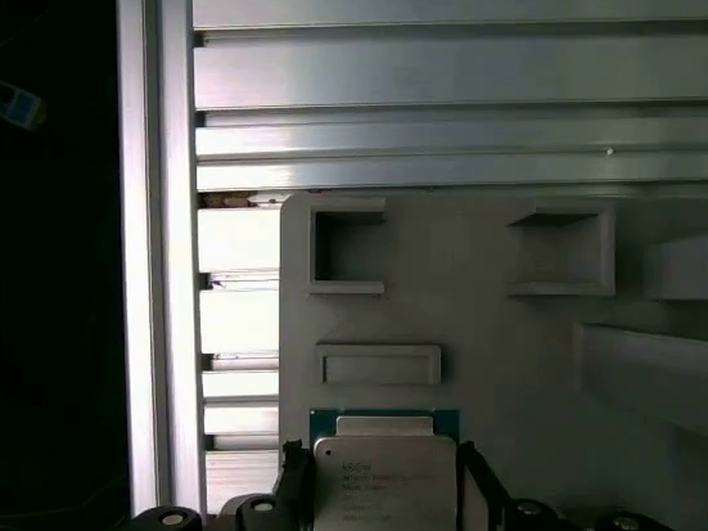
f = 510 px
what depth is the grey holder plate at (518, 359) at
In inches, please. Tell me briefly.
9.5 in.
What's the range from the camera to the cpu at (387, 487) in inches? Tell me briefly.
5.7 in, roughly.
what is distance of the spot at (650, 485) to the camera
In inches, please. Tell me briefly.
Its depth is about 9.5 in.
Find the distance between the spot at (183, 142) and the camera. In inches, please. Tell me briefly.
Approximately 9.9 in.
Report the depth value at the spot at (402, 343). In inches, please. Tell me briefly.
Somewhere near 9.4 in.
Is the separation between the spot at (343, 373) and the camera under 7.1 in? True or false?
False.
